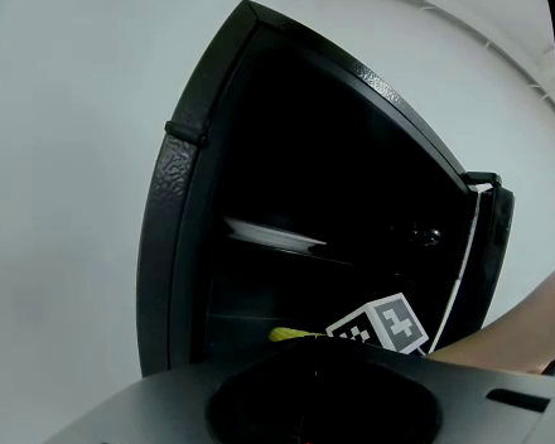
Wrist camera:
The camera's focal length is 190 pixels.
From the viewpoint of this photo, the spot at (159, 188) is 9.4 cm away.
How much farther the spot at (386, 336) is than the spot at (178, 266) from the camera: 4.1 cm.
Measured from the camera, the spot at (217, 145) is 10.2 cm away.
